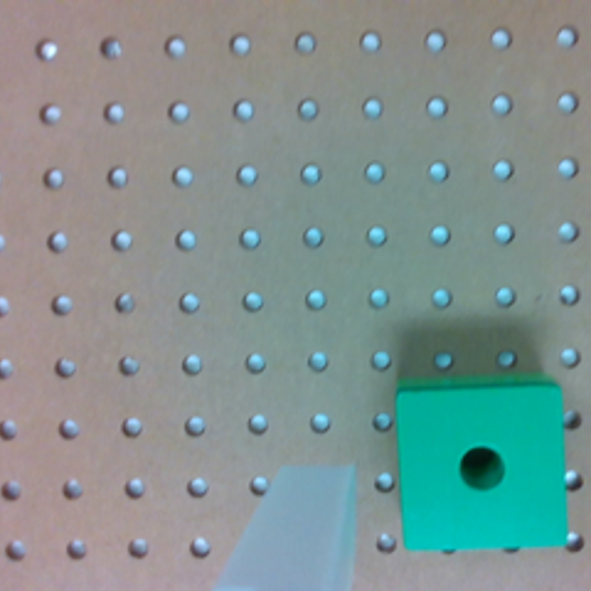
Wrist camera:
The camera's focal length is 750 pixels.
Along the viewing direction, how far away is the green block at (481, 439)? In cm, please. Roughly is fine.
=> 27 centimeters
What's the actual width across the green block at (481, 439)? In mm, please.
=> 58 millimeters
